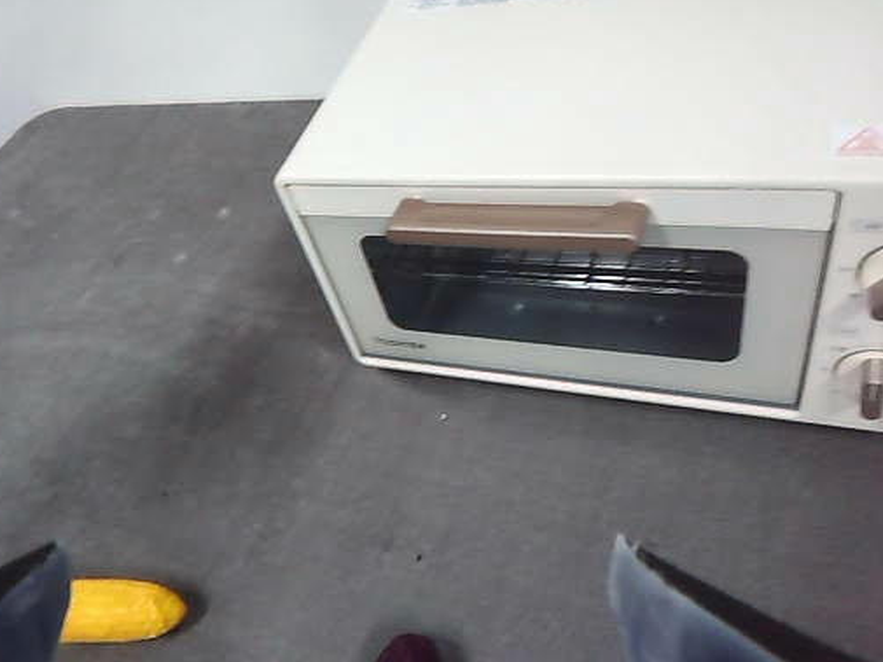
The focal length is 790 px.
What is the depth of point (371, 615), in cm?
49.9
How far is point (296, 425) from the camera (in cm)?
61.3
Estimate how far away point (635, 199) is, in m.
0.384
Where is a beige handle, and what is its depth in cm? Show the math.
Location: (432, 224)
Edges: (390, 223), (644, 227)
Size in the image = sqrt((644 - 390)^2 + (227 - 223)^2) = 254 px
Real size: about 12.9 cm
Distance from the camera = focal length * real size / size in the image = 790 * 12.9 / 254 = 40.1 cm
